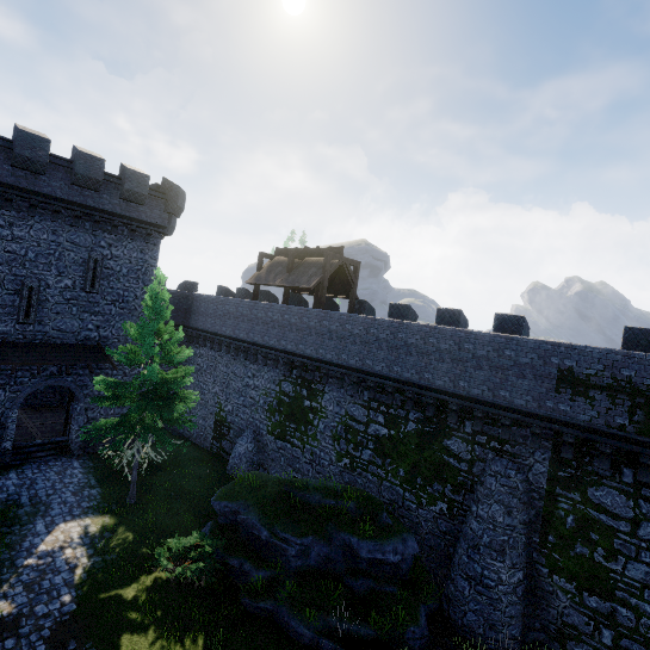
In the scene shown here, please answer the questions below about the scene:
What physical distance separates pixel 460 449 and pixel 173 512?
1319cm

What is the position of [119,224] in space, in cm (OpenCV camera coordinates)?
(-1244, -609, 2290)

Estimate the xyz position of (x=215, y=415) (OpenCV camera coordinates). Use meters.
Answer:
(-7.59, 6.25, 26.72)

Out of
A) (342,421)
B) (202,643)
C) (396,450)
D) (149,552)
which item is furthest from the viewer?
(342,421)

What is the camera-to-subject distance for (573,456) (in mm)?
12999

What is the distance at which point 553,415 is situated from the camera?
511 inches

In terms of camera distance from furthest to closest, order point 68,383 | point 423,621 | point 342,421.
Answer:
1. point 68,383
2. point 342,421
3. point 423,621

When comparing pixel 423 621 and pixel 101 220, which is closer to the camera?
pixel 423 621

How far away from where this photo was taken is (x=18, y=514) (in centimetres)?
1634

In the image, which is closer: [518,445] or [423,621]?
[423,621]

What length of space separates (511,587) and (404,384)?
7649mm

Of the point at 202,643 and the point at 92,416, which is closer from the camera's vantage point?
the point at 202,643

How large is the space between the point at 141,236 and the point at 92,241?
2815mm

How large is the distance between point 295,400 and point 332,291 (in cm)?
764

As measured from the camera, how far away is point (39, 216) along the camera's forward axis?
20.0 metres

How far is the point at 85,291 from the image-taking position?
865 inches

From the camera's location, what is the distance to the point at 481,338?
48.3 ft

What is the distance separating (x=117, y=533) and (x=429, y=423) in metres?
13.5

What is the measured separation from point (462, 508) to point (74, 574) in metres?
14.0

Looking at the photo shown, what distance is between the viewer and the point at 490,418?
583 inches

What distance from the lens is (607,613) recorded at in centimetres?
1222

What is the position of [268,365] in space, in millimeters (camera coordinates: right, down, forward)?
(-3414, 2454, 23420)

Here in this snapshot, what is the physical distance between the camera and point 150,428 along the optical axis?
1654 centimetres
